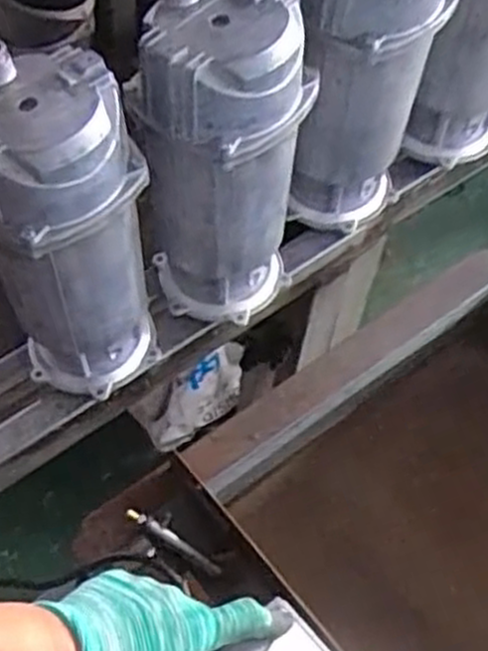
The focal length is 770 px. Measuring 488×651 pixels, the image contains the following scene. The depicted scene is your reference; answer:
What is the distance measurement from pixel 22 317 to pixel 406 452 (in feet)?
1.581

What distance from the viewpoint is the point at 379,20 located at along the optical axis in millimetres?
668

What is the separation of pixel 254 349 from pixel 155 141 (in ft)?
1.600

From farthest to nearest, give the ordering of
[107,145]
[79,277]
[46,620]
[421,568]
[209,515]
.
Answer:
[421,568] → [209,515] → [79,277] → [107,145] → [46,620]

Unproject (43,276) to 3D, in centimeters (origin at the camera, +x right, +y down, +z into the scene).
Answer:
(-15.9, -3.7, 59.8)

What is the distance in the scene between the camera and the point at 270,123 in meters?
0.605

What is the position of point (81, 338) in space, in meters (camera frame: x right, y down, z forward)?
(-0.145, 0.012, 0.673)

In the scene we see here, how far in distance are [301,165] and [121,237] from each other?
9.80 inches

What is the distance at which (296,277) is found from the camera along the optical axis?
2.823 feet

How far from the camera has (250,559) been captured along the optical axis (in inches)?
26.35

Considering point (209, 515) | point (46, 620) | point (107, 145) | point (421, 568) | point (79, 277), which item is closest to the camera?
point (46, 620)

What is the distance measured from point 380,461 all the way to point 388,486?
0.103 feet

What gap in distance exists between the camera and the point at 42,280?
0.605 m

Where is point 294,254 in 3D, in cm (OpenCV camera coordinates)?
(5.1, -7.2, 85.1)

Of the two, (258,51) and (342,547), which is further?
(342,547)

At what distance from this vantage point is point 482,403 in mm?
891

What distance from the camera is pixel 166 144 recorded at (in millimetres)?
613

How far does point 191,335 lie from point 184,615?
1.202 ft

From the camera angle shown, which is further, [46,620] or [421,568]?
[421,568]

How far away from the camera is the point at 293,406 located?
2.449 feet

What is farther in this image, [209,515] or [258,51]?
[209,515]

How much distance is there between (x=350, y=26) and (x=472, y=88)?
0.840 feet

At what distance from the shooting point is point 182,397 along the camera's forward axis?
135.7 centimetres
